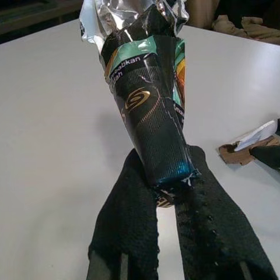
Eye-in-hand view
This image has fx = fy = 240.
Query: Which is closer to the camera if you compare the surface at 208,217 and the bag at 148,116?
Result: surface at 208,217
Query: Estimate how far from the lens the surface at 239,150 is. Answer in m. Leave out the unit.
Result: 0.311
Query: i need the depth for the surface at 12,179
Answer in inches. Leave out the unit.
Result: 10.4
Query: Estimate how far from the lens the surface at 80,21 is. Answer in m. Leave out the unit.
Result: 0.121
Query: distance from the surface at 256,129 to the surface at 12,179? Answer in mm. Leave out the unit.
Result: 309
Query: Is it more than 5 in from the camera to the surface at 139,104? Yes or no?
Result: no
